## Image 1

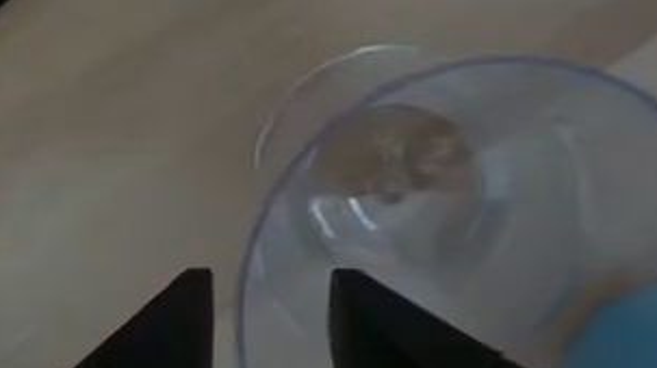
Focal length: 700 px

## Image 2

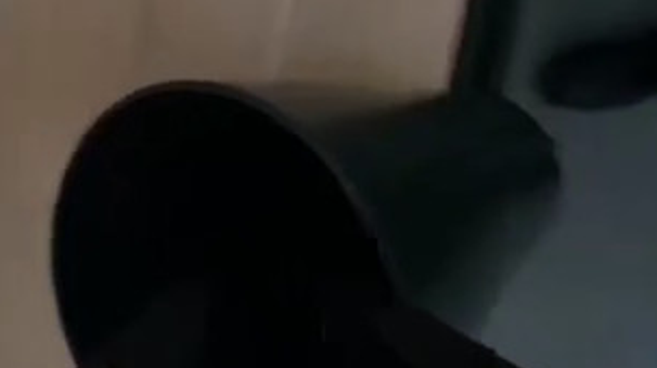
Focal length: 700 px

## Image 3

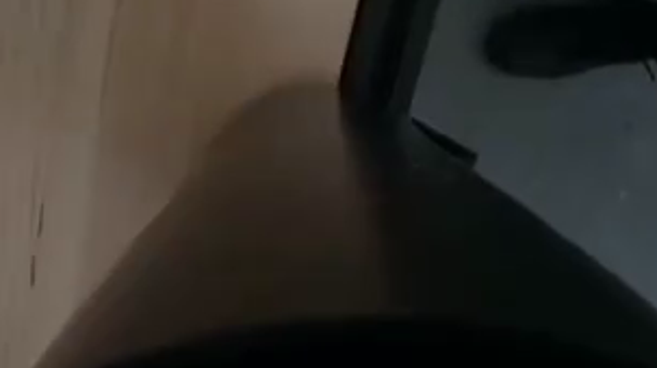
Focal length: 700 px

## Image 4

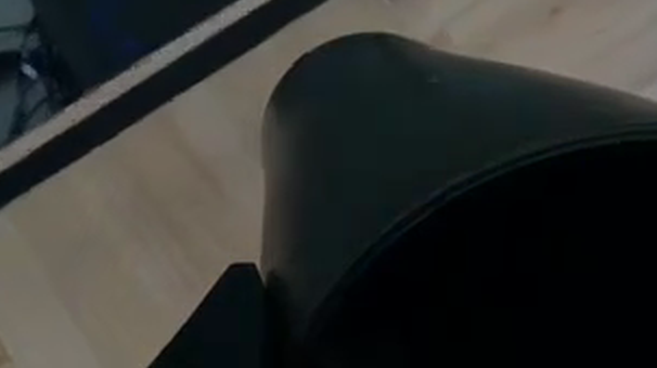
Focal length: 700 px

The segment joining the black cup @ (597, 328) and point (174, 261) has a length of 6.2 in.
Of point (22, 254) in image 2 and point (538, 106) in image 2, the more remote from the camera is point (538, 106) in image 2.
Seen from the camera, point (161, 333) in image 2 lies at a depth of 3.0 in.
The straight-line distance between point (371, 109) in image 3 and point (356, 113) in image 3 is 0.3 in.
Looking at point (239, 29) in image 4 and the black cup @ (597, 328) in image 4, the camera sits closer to the black cup @ (597, 328) in image 4.
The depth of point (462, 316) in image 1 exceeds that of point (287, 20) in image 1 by 1.1 in.
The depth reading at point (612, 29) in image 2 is 10.5 in.
